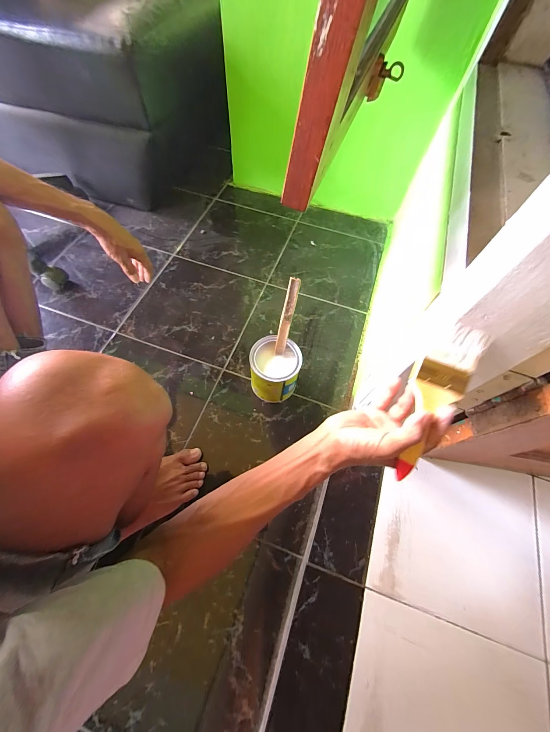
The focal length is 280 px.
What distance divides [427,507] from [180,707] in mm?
511

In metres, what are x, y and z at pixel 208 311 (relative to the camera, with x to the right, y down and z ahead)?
(-0.181, -0.150, 0.757)

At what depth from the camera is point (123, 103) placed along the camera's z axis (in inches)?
26.50

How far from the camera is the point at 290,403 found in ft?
2.13

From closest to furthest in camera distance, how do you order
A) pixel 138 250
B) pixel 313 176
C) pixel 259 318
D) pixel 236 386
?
pixel 313 176
pixel 138 250
pixel 236 386
pixel 259 318

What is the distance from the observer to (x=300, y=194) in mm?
280

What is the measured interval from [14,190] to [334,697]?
84.2 cm

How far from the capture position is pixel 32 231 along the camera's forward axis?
2.855ft

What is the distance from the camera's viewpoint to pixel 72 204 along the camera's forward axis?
43.2 centimetres

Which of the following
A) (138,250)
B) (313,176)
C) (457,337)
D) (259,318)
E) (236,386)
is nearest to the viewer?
(313,176)

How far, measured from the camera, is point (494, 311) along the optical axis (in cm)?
26.3

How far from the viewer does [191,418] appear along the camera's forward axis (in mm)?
621

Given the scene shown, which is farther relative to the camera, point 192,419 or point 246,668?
point 192,419

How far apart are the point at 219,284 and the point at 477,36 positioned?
769 millimetres

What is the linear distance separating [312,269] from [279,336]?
1.203 feet

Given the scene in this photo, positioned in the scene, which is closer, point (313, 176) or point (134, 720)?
point (313, 176)

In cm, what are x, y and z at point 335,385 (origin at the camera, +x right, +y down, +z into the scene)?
(14.6, 4.4, 67.5)

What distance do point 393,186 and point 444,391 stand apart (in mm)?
842

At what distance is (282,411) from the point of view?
2.098 feet

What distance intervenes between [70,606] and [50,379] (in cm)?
18.4

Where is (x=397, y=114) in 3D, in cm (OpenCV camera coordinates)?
(32.6, -67.4, 73.6)

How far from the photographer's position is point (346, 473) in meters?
0.56
